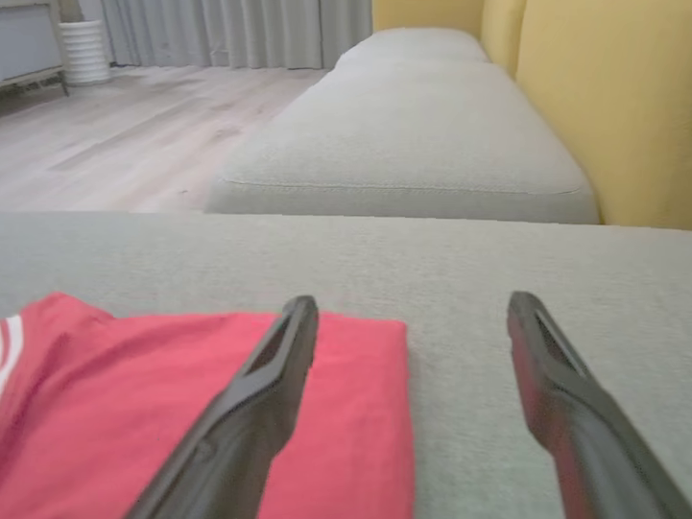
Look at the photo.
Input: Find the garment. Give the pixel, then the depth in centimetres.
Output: x=78, y=424, 20.5 centimeters
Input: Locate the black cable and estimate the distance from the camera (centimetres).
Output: No black cable visible.
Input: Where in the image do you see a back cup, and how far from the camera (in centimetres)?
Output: Back cup not visible.
